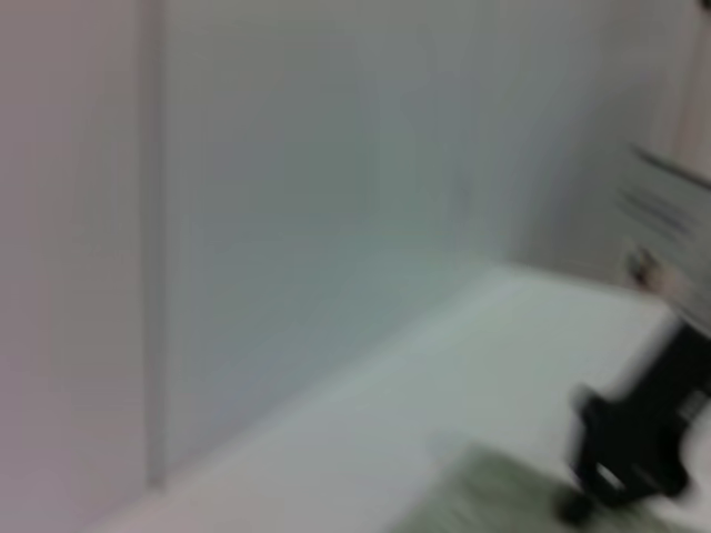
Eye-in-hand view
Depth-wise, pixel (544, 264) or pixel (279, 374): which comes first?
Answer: pixel (279, 374)
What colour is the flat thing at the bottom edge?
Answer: Greyish green
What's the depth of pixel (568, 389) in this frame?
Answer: ~61.4 centimeters
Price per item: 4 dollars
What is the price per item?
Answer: 4 dollars
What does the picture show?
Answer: A blurry view of a white surface beside pale grey panels, with a greyish-green flat item at the bottom and a black object at the right.
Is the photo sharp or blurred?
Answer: The photo is blurred.
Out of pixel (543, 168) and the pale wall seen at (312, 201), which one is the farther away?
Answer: pixel (543, 168)
